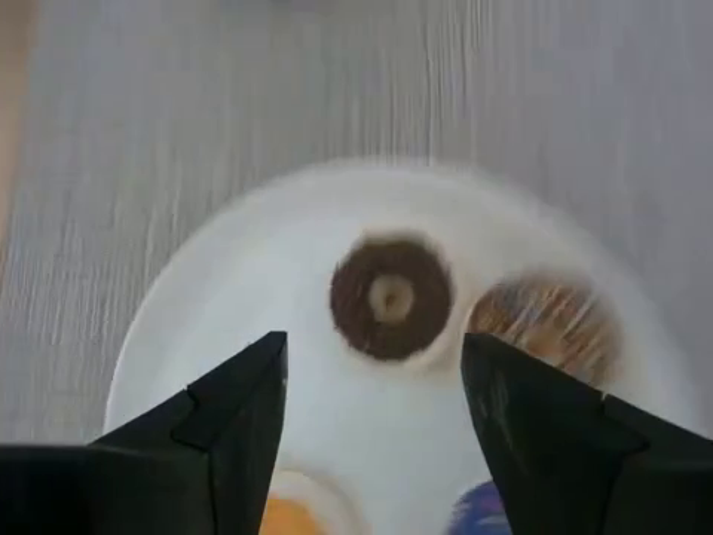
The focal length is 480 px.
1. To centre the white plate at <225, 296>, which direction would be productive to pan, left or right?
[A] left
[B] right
[A] left
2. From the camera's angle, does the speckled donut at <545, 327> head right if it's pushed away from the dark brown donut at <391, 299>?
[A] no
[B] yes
[B] yes
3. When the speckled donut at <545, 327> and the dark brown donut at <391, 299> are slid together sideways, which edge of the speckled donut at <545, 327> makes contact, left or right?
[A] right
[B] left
[B] left
